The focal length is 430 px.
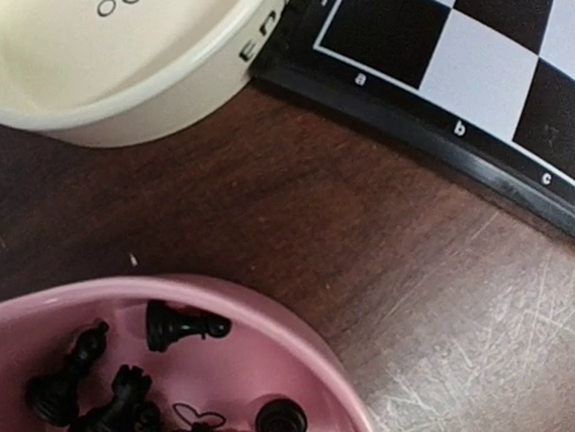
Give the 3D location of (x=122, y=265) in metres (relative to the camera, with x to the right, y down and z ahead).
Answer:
(-0.056, 0.016, 0.136)

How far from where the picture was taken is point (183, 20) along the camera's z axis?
0.126 m

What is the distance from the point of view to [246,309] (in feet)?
0.311

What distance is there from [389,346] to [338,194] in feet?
0.169

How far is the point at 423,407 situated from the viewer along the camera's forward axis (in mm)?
129

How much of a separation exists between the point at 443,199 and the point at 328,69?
2.15 inches

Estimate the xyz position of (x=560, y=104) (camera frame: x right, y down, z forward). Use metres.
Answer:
(0.086, -0.036, 0.113)

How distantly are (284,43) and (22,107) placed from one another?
86 mm

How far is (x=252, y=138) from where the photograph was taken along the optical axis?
13.5cm

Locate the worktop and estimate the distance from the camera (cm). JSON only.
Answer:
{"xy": [460, 340], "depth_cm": 13.0}

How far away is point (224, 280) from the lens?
0.132m

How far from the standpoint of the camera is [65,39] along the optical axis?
129 millimetres

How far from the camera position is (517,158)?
11.4 cm

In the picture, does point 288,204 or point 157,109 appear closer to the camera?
point 157,109

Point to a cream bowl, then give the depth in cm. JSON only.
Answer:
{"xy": [107, 34], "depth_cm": 12.8}

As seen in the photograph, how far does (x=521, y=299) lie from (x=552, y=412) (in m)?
0.048

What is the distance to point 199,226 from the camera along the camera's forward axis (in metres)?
0.135

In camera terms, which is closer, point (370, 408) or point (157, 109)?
point (157, 109)

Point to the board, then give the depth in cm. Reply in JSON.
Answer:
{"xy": [511, 47], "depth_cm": 11.5}

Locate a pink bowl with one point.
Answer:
[283,345]
